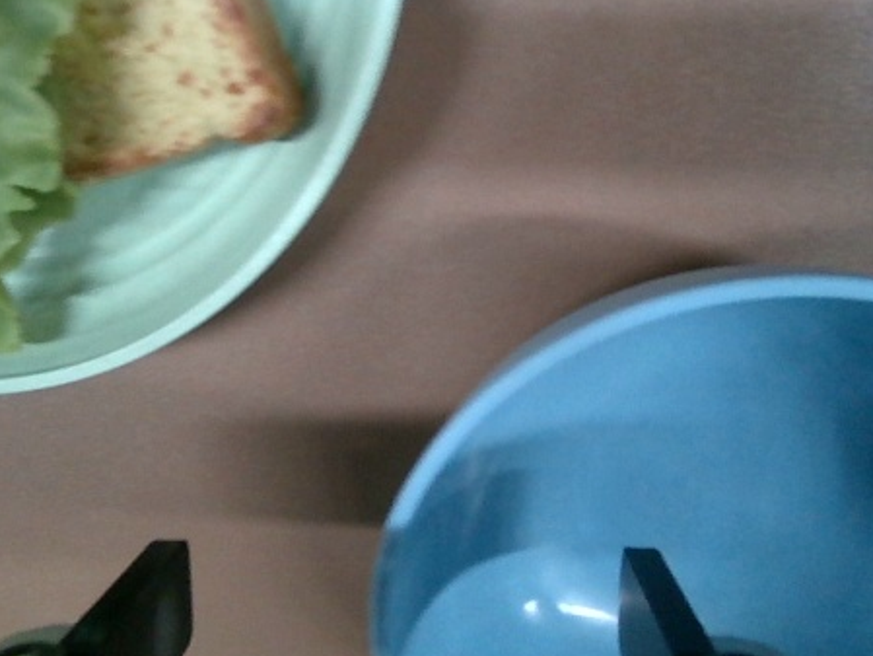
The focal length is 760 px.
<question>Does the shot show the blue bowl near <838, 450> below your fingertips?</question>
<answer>no</answer>
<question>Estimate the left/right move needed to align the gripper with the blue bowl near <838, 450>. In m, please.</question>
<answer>right by 0.094</answer>
